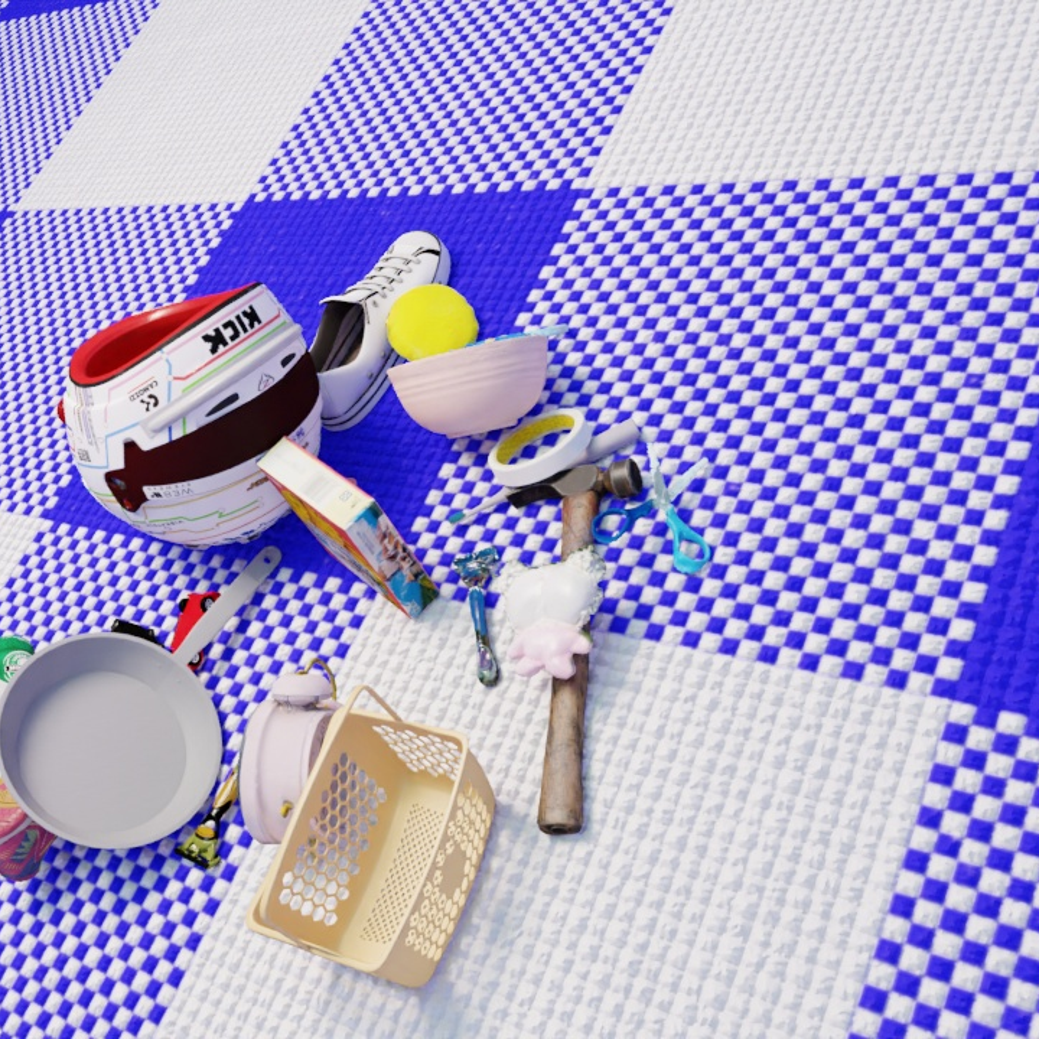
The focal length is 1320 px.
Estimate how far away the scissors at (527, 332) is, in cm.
127.5
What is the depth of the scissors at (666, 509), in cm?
108.7
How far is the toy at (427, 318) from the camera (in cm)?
134.3
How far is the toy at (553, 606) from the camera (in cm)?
104.6
